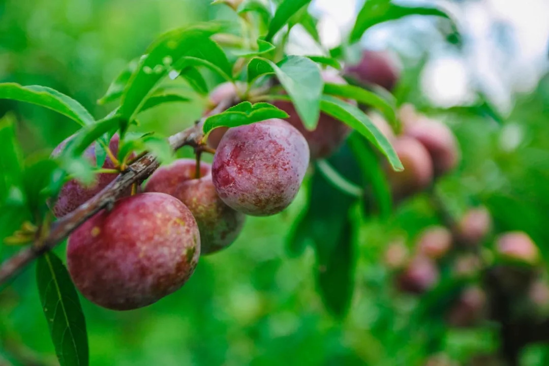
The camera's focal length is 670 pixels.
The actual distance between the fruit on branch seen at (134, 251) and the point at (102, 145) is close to 4.0 cm.
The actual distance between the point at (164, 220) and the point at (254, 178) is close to 3.6 cm.
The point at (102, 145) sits 23.8 cm from the camera.
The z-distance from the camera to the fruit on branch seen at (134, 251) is 22.8 cm.
